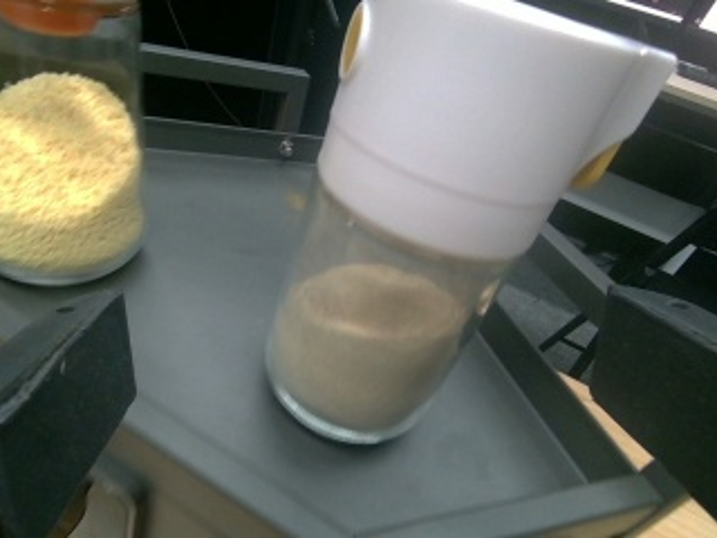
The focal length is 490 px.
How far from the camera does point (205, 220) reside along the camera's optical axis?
244 millimetres

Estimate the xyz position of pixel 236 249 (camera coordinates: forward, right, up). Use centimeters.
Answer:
(23.5, -6.0, 0.9)

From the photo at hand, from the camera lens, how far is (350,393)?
0.509 ft

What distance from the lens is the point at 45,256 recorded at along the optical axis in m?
0.159

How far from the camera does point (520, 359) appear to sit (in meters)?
0.229

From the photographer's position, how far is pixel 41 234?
155mm

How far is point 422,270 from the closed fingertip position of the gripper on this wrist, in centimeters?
2.7

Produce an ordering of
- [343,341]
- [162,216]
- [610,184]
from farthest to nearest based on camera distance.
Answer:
[610,184] → [162,216] → [343,341]

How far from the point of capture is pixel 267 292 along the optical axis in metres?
0.220

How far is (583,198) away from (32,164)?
6.300 feet

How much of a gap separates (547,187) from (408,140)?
0.036 meters

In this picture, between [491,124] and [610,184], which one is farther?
[610,184]

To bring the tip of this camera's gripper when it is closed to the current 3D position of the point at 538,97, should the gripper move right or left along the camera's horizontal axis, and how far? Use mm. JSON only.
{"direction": "right", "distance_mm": 40}

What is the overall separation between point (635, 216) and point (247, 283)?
1.848m

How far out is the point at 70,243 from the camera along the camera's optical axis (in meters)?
0.161

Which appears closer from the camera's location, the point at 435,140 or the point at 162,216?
the point at 435,140

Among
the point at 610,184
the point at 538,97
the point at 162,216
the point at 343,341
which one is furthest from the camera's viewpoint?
the point at 610,184

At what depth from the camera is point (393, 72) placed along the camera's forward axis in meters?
0.114

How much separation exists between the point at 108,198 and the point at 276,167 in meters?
0.161

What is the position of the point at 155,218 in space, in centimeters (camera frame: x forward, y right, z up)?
(23.3, -10.0, 2.5)

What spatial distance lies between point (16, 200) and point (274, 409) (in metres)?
0.112

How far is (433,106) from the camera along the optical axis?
0.111m

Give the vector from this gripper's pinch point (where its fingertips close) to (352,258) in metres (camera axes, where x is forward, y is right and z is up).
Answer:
(0.024, 0.000, 0.009)

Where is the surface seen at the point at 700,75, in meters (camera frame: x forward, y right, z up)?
(1.543, 1.015, 0.579)

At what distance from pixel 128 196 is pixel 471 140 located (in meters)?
0.128

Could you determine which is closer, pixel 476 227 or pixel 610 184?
pixel 476 227

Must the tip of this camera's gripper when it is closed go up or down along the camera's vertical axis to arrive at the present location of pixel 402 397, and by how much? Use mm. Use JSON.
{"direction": "down", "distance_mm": 35}
